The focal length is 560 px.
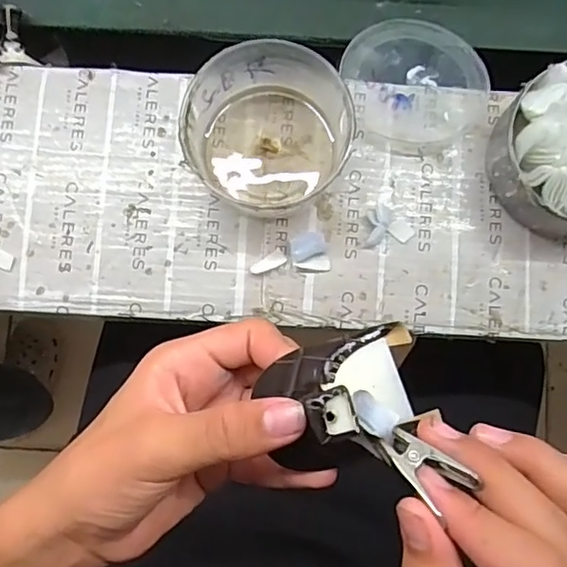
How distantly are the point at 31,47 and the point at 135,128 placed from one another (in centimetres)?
18.0

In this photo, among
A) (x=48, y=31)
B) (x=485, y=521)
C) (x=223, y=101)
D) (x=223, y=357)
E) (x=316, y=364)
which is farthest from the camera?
(x=48, y=31)

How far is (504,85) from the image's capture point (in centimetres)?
45.3

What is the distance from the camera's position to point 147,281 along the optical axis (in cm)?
42.9

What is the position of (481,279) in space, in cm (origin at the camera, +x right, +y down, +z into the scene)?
(15.2, -0.3, 43.1)

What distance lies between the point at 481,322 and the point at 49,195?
348 millimetres

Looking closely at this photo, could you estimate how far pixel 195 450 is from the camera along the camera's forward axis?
21.1cm

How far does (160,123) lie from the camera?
44.6cm

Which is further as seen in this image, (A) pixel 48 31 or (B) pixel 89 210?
(A) pixel 48 31

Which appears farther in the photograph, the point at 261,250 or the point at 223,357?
the point at 261,250

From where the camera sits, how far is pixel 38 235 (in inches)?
17.04

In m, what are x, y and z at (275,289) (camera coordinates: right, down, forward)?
(-0.006, 0.005, 0.430)

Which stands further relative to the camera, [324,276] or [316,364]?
[324,276]

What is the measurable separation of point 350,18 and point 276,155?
0.471 ft

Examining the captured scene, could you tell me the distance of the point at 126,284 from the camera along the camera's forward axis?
42.9 centimetres

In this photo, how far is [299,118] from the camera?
0.443 meters

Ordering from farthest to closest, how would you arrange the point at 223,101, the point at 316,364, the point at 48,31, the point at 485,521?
the point at 48,31
the point at 223,101
the point at 316,364
the point at 485,521

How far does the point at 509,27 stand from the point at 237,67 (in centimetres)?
24.2

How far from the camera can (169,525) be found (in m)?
0.261

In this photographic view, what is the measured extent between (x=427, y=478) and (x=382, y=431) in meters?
0.021

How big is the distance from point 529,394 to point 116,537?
532mm

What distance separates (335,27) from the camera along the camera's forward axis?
0.470 meters

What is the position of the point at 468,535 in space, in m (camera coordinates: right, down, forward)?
(0.059, 0.081, 0.179)
